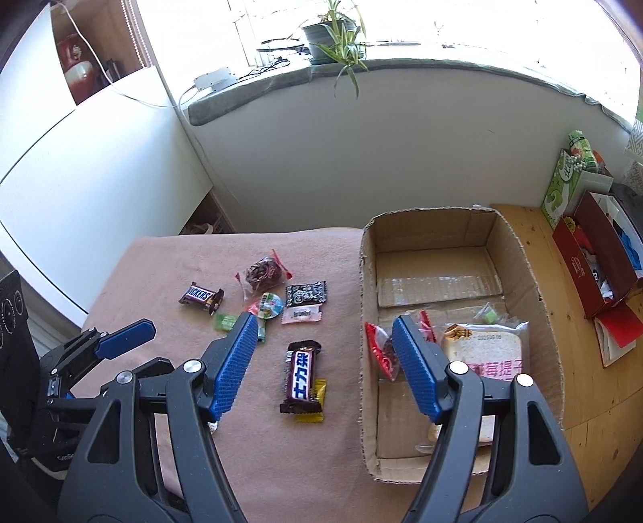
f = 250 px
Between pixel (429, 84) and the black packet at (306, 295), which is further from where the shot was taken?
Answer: pixel (429, 84)
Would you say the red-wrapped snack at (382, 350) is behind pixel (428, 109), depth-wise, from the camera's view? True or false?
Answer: false
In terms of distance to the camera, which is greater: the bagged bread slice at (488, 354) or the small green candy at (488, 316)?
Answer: small green candy
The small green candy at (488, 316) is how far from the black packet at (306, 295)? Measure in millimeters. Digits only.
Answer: 210
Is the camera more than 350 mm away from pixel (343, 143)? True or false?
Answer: true
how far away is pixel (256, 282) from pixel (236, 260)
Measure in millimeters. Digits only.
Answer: 89
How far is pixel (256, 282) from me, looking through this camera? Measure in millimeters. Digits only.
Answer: 301
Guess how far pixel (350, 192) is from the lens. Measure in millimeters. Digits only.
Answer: 753
